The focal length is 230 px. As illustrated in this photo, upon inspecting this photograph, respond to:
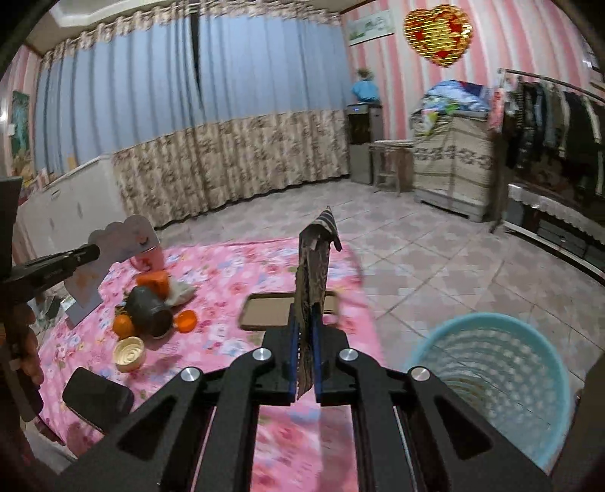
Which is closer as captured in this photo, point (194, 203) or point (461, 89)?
point (461, 89)

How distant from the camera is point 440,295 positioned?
3.137 ft

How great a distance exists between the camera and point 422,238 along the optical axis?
1434 millimetres

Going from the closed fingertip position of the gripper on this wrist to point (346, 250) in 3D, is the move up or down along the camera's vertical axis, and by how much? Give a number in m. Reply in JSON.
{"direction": "up", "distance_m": 0.032}

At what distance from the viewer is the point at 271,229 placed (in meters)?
1.818

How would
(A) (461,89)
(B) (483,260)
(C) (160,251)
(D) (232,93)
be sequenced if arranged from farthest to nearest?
(D) (232,93)
(A) (461,89)
(B) (483,260)
(C) (160,251)

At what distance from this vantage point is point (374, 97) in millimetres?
2295

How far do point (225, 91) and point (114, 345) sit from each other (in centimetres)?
250.7

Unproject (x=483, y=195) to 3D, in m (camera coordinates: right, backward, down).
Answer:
(1.455, -1.448, -0.430)

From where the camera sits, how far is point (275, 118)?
2.349 metres

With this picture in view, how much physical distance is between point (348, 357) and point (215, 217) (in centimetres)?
239.4

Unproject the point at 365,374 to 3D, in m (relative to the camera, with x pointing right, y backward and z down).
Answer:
(0.019, -0.065, 0.040)

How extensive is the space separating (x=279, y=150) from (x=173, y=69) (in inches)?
61.66

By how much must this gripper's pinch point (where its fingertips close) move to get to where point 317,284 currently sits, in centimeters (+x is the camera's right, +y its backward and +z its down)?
(0.6, 1.5, -1.9)

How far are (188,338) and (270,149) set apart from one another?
2534 millimetres

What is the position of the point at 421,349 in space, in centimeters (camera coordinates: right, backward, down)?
(13.1, -21.9, 11.3)

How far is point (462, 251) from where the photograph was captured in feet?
4.071

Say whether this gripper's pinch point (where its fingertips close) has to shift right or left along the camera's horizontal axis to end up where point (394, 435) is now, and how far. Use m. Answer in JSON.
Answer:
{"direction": "right", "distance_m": 0.020}

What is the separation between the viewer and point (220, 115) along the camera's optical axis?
6.705 feet

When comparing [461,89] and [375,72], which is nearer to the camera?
[461,89]

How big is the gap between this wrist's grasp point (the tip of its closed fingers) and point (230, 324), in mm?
241

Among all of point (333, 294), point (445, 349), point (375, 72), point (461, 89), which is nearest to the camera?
point (445, 349)

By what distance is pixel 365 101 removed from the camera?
2.341m

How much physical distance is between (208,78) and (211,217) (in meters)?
1.501

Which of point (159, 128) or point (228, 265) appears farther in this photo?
point (159, 128)

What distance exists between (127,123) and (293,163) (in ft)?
6.512

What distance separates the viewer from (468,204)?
5.165ft
